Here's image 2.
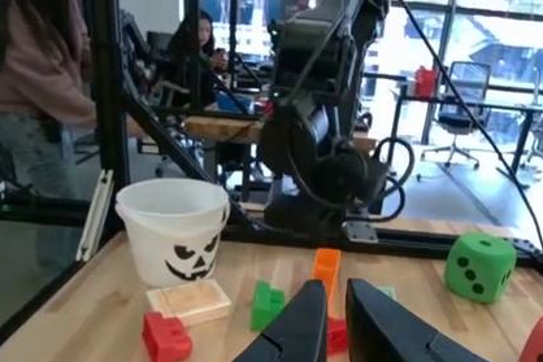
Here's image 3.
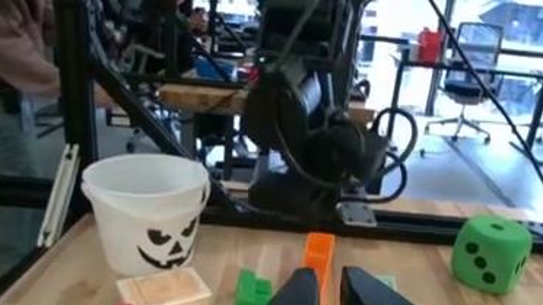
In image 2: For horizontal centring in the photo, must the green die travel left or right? left
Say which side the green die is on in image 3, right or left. right
